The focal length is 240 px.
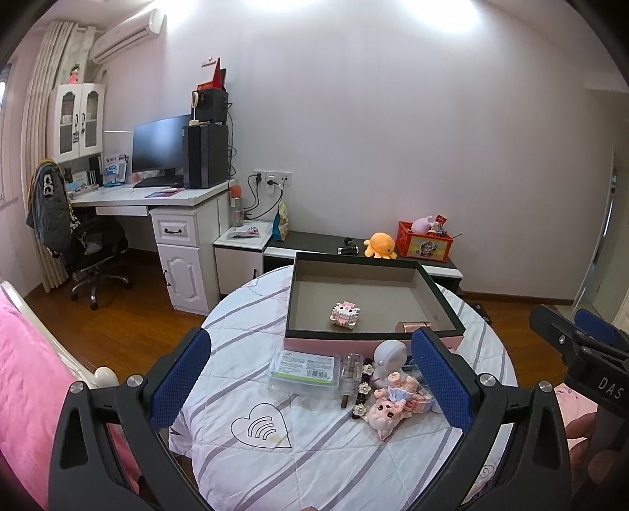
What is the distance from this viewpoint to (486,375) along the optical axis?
63 mm

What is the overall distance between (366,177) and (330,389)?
1364 millimetres

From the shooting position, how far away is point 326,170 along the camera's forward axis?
4.684 ft

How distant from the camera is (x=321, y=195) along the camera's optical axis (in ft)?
4.929

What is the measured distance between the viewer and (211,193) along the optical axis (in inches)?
47.02

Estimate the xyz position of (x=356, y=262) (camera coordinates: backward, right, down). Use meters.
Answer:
(-0.515, 0.103, 0.008)

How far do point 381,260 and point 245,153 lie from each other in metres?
1.270

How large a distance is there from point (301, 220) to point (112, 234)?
139.6 cm

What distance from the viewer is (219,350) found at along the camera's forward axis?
32.0 centimetres

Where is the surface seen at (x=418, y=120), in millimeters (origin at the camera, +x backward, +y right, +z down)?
(-1208, 680, -859)

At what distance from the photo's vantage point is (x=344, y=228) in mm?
1579

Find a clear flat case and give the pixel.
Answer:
(305, 370)

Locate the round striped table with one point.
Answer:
(315, 464)

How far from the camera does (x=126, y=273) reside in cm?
163.9

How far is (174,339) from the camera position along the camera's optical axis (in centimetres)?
116.5

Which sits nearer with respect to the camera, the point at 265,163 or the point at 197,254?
the point at 197,254

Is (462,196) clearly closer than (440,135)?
No

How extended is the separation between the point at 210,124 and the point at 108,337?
1383 millimetres

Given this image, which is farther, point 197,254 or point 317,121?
point 317,121
